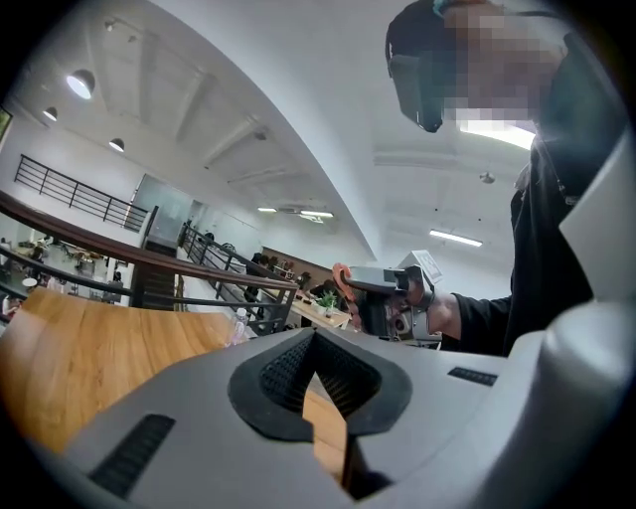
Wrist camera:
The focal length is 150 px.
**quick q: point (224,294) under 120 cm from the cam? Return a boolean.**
False

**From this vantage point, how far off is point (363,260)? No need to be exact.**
Approximately 391 cm

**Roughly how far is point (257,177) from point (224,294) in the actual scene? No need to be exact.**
Approximately 321 cm

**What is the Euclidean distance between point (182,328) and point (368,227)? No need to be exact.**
Approximately 245 cm

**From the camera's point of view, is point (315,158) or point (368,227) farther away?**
Point (368,227)

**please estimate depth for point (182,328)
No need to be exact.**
Approximately 49 cm

